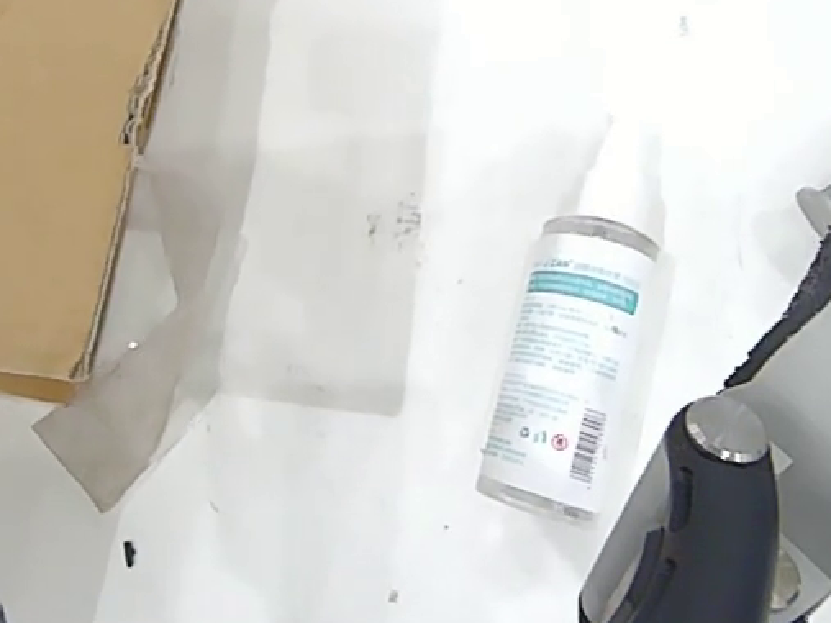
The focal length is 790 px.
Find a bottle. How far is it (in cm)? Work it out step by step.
Location: (563, 407)
Opposite edges: (523, 302), (639, 331)
Span in the image = √((639 − 523)² + (331 − 302)²) = 120 px
Physical span ≈ 3.8 cm
Distance = focal length × physical span / span in the image = 790 × 3.8 / 120 = 25.0 cm
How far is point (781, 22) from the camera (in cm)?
28.9
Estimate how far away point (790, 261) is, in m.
0.261
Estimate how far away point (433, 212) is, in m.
0.322
